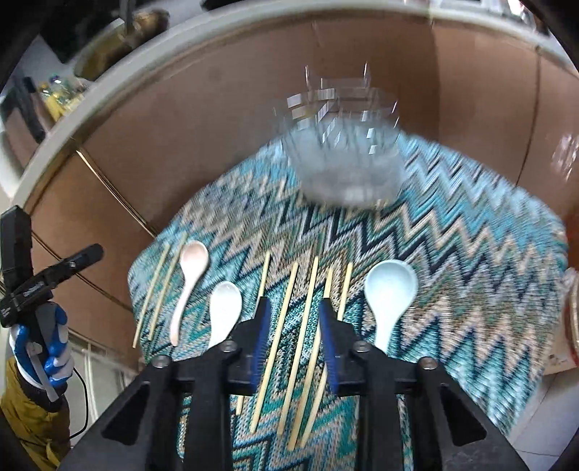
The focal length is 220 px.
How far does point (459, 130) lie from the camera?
0.69 metres

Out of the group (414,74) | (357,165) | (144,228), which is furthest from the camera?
(414,74)

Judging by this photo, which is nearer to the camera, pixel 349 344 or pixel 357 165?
pixel 349 344

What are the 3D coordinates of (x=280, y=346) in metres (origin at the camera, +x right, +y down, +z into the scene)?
(-0.014, 0.100, 0.209)

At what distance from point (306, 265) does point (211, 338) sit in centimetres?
14.3

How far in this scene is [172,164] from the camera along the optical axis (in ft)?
1.29

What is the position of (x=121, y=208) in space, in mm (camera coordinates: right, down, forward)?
(-377, -84, 374)

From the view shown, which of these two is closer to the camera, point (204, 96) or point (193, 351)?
point (193, 351)

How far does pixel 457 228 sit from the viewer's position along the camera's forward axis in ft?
0.72

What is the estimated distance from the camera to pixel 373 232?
0.844ft

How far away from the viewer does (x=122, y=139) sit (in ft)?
0.97

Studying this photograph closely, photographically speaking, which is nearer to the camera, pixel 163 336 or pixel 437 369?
pixel 437 369

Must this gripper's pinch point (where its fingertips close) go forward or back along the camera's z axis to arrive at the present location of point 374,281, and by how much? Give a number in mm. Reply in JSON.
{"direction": "forward", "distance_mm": 74}

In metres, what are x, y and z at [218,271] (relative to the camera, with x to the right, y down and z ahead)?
(-0.106, 0.035, 0.298)

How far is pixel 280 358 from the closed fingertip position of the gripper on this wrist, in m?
0.10

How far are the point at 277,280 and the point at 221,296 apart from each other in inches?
2.75

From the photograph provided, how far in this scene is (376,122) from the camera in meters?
0.21

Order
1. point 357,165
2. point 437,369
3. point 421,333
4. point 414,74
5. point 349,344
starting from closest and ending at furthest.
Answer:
point 437,369, point 349,344, point 421,333, point 357,165, point 414,74

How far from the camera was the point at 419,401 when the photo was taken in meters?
0.05

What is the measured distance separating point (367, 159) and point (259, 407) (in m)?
0.27

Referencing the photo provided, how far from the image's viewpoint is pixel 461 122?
65.4cm

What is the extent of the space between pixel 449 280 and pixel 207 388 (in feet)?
0.76

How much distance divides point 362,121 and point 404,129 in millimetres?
650

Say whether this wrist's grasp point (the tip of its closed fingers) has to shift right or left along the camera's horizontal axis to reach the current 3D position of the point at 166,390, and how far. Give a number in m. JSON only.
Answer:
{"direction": "left", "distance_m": 0.043}

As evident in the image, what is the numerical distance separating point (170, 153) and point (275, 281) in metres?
0.35

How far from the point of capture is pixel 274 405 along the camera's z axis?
0.17 meters

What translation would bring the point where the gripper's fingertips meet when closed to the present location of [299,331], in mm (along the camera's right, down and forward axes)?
(4, 49, 85)
